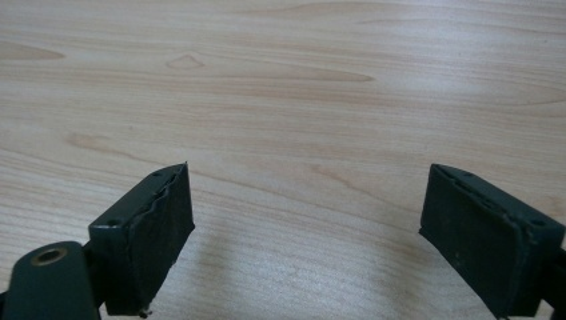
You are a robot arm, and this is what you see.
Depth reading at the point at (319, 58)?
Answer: About 16.0 cm
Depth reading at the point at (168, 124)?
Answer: About 14.0 cm
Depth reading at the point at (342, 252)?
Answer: About 10.8 cm
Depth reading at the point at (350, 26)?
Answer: About 17.3 cm
